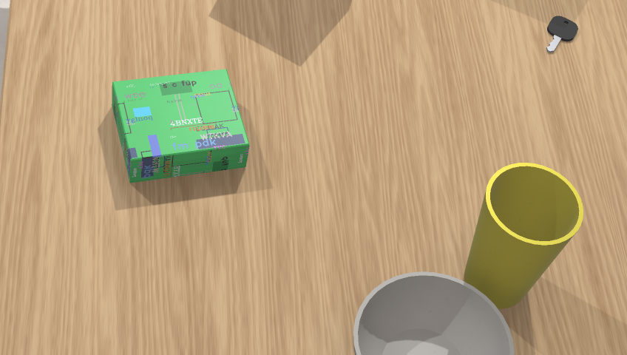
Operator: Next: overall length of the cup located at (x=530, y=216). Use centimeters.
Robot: 10.3 cm
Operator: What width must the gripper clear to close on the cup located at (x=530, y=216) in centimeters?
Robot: 6.1 cm
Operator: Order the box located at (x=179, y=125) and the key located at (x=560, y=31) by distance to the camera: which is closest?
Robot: The box
